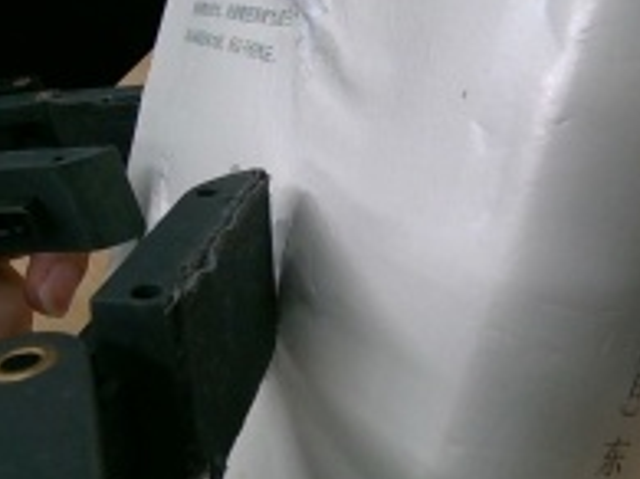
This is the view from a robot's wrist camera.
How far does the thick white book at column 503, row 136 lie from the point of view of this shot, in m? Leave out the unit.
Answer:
0.07
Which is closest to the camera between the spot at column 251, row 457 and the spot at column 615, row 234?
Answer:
spot at column 615, row 234
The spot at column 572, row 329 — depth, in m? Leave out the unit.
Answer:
0.07
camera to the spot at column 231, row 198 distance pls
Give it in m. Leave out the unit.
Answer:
0.09
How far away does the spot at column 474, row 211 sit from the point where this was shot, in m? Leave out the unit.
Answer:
0.07
